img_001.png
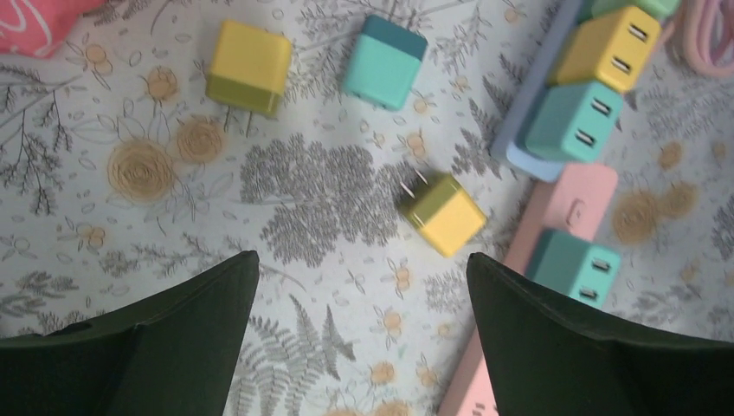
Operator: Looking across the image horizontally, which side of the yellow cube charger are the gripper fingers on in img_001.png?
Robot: left
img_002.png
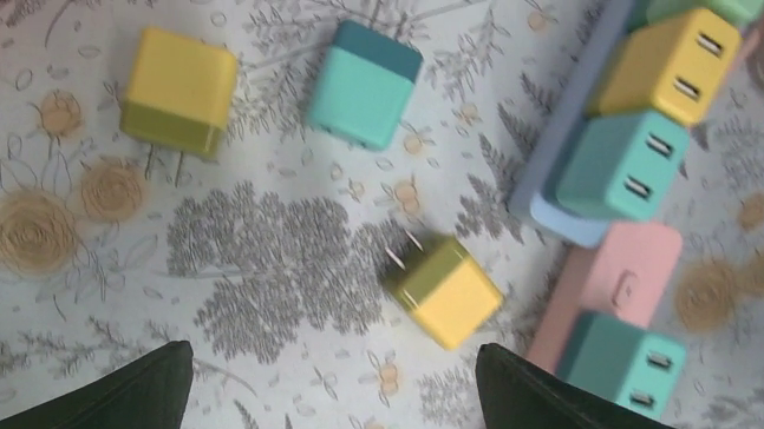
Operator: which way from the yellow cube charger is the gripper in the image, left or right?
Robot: left
